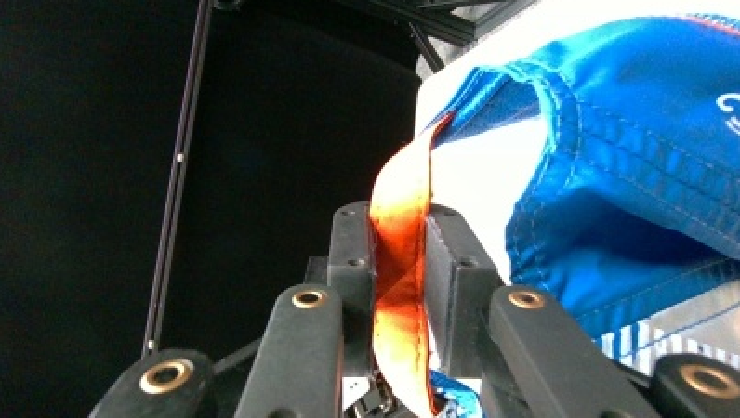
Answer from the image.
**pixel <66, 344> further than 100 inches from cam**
no

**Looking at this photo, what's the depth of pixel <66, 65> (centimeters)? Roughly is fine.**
106 centimeters

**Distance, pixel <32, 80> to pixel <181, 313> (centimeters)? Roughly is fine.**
73 centimeters

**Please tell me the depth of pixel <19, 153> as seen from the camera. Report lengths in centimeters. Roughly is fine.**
101 centimeters

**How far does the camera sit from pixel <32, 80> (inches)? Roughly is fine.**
40 inches

